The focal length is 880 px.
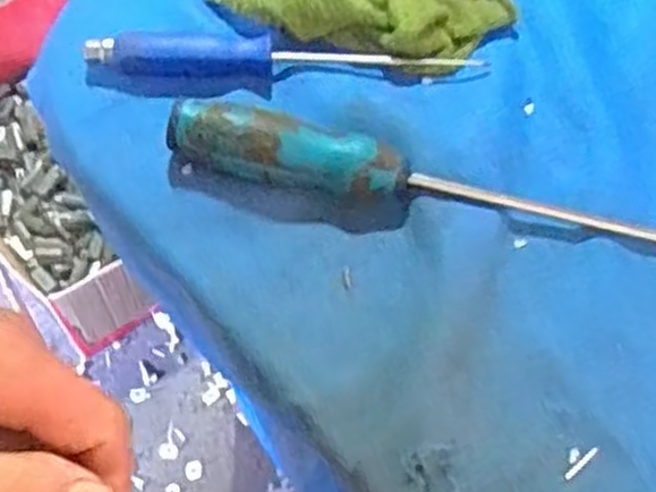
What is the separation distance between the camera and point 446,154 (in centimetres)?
41.2

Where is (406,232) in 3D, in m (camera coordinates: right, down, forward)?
(0.034, -0.006, 0.394)

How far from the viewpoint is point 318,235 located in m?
0.393

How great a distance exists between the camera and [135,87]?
1.383 feet

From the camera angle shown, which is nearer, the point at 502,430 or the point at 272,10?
the point at 502,430

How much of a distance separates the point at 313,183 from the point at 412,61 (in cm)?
8.7

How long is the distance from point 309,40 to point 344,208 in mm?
94

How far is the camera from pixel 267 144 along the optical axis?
0.382 metres

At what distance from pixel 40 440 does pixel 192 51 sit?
22.2 centimetres

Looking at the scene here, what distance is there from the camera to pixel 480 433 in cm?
35.4

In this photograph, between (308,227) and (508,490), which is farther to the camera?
(308,227)

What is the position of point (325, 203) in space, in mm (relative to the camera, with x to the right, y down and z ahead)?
(-1, -19, 393)

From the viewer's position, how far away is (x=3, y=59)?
1.080 meters

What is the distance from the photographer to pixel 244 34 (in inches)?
16.88

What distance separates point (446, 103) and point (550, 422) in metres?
0.156

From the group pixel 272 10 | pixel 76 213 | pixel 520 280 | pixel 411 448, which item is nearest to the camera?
pixel 411 448

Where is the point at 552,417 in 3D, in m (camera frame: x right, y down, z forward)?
(0.089, 0.069, 0.364)

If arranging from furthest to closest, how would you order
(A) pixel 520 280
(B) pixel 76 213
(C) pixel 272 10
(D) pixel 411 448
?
(B) pixel 76 213, (C) pixel 272 10, (A) pixel 520 280, (D) pixel 411 448

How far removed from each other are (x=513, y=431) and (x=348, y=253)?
100 mm

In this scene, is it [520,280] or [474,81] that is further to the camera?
[474,81]

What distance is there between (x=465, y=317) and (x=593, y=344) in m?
0.055

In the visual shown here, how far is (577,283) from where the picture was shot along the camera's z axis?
1.279 feet

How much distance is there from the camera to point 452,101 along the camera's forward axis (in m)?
0.429
